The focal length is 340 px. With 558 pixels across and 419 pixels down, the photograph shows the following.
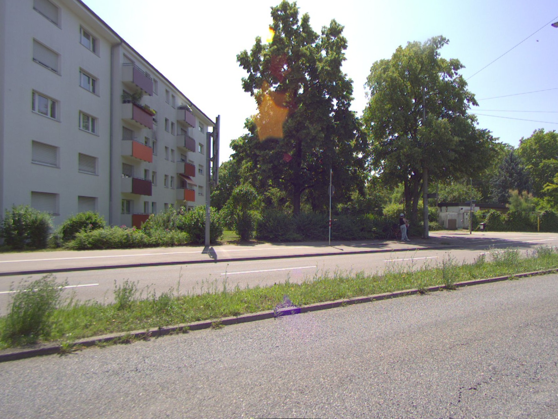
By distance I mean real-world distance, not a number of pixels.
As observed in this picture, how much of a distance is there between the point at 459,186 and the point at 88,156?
6488 centimetres

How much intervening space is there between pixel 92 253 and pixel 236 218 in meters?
7.51

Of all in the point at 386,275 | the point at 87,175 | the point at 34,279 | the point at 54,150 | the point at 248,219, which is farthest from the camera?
the point at 87,175

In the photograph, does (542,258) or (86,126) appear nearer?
(542,258)

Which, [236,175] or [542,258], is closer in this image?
[542,258]

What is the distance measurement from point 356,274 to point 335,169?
63.7ft

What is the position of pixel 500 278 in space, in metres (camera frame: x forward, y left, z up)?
(7.57, -5.00, -1.49)

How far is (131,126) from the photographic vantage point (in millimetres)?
27834

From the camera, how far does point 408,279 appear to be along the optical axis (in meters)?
6.85

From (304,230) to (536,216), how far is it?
3009cm

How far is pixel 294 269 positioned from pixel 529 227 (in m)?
35.7

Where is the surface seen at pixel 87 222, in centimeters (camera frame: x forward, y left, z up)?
(1572, 856, -57)

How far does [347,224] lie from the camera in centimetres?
2183

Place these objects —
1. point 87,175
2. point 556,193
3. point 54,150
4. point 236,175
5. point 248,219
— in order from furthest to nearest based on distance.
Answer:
point 236,175, point 556,193, point 87,175, point 54,150, point 248,219

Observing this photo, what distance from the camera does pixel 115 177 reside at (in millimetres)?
25803

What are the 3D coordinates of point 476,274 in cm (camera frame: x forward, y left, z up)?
(759, -447, -141)

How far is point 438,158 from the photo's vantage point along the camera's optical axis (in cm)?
2215

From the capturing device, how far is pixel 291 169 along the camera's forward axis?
31162mm

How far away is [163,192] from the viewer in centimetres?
3350

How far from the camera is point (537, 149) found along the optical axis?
251ft

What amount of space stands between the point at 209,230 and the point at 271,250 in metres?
4.74

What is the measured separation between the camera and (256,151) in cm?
2336
